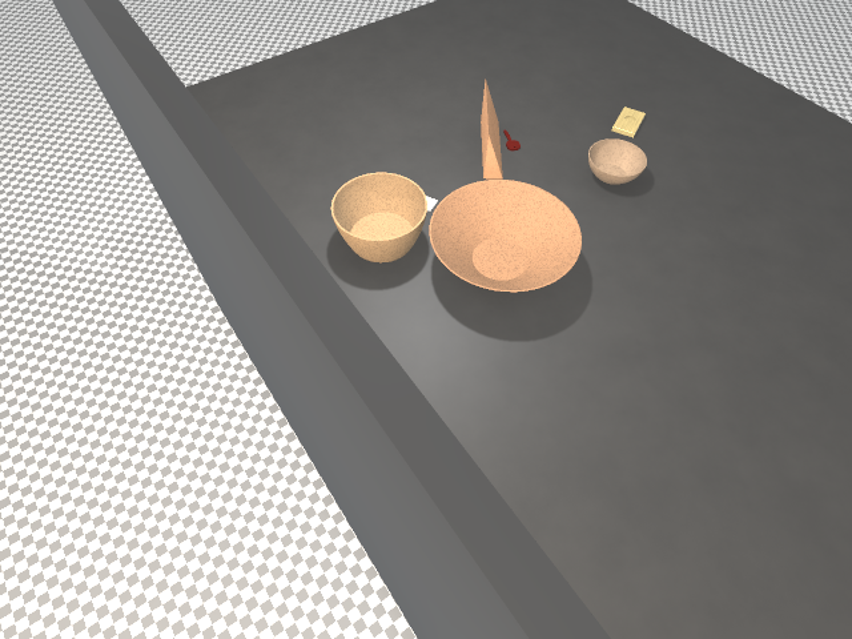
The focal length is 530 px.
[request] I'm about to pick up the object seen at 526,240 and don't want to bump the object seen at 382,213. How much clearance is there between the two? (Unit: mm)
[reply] 8
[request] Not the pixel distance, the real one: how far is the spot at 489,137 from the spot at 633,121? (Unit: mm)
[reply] 339
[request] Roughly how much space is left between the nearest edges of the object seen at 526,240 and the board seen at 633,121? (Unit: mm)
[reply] 292
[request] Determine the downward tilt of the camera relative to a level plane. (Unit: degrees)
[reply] 56
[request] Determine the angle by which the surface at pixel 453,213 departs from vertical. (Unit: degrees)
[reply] 46
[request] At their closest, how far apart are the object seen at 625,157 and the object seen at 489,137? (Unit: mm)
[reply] 146
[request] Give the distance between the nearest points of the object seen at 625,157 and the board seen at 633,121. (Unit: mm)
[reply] 77
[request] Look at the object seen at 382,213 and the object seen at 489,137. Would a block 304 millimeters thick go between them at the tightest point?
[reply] No.
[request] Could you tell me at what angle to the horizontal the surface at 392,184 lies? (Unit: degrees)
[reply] 79
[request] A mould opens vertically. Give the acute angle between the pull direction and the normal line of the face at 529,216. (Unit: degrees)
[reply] 43
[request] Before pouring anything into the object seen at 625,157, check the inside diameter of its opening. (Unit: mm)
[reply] 94
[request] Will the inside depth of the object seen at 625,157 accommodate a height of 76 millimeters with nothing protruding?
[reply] No.
